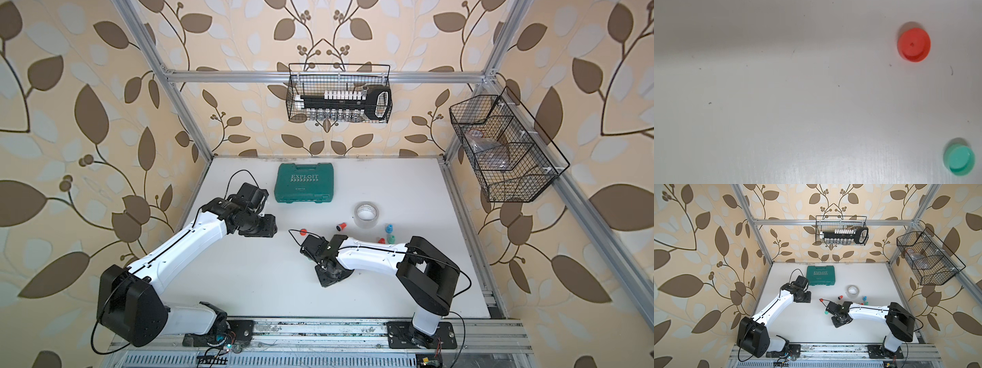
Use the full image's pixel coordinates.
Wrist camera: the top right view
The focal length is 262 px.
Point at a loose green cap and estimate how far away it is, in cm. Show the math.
Position in the image: (959, 158)
Edge pixels: (947, 145), (971, 170)
Span in the image = √((971 − 947)² + (170 − 145)²) = 35 px
True span ≈ 3.2 cm
Distance = focal length × true span ÷ span in the image = 262 × 3.2 ÷ 35 = 24.0 cm
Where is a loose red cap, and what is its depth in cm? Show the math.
Position in the image: (914, 45)
Edge pixels: (896, 45), (930, 45)
Span in the image = 930 − 896 = 34 px
True span ≈ 2.8 cm
Distance = focal length × true span ÷ span in the image = 262 × 2.8 ÷ 34 = 21.6 cm
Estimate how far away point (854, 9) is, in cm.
21.0
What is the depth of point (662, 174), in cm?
20.4
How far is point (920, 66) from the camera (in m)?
0.224
